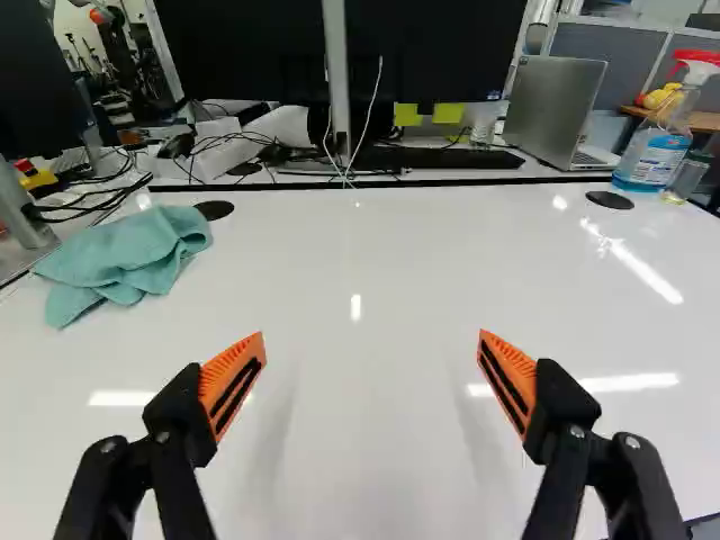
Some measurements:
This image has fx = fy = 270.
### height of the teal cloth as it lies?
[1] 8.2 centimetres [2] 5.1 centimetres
2

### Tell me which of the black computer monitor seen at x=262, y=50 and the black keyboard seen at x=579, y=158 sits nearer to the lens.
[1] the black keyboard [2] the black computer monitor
2

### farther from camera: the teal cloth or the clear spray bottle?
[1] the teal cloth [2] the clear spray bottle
2

